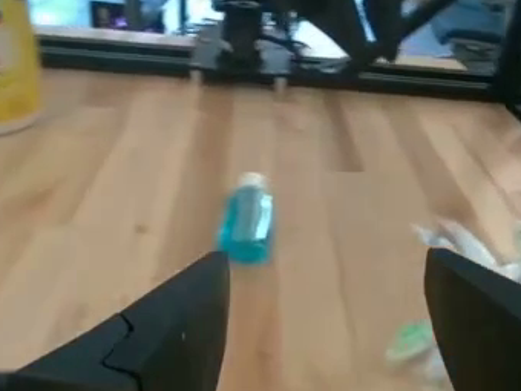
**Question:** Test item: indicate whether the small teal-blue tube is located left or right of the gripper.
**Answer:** Left.

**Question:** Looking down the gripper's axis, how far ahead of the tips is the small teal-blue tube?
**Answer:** 234 mm.

